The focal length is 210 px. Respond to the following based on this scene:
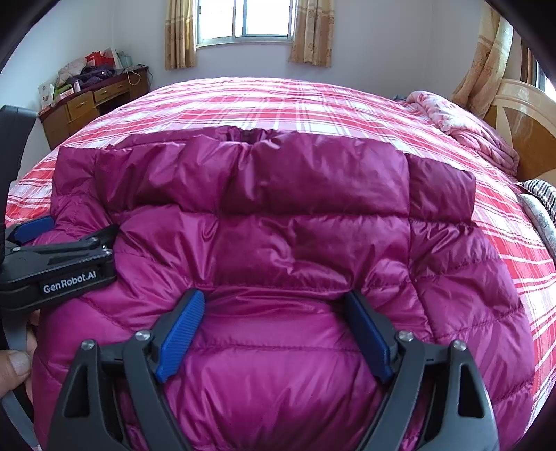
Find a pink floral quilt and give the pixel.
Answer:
[462, 117]

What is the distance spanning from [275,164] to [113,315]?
138mm

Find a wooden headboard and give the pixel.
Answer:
[521,117]

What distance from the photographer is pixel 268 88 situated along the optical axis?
26.42 inches

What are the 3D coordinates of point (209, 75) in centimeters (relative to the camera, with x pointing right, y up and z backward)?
(-63.5, 166.2, -165.8)

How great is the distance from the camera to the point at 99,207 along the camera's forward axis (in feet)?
0.469

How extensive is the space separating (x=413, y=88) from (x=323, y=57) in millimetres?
946

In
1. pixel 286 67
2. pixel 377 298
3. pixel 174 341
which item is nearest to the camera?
pixel 174 341

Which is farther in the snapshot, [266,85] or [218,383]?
[266,85]

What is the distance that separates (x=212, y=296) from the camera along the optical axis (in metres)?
0.122

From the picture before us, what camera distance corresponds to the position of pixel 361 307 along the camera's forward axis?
0.320 ft

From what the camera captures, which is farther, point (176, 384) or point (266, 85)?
point (266, 85)

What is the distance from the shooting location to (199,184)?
0.438 feet

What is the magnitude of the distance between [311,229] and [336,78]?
6.961 feet

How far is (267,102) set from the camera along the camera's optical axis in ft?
1.571

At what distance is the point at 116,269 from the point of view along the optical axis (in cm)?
11.0

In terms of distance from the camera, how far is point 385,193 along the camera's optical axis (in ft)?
0.408

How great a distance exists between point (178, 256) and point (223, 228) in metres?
0.035

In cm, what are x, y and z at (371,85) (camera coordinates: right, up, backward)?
(95.1, 144.5, -147.8)
